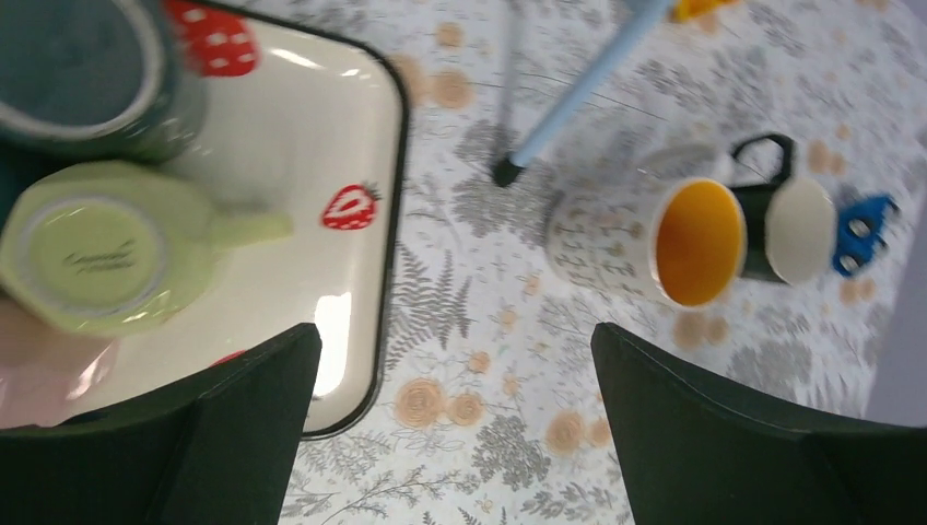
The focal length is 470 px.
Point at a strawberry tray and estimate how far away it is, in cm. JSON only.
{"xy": [297, 150], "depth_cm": 30.6}
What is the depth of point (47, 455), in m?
0.051
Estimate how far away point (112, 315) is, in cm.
18.2
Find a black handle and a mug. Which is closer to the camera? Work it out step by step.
Black handle: pixel (783, 141), depth ≈ 36.3 cm
Mug: pixel (117, 240), depth ≈ 18.0 cm
Comparison: 18.0 < 36.3
Closer: mug
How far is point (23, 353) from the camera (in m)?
0.181
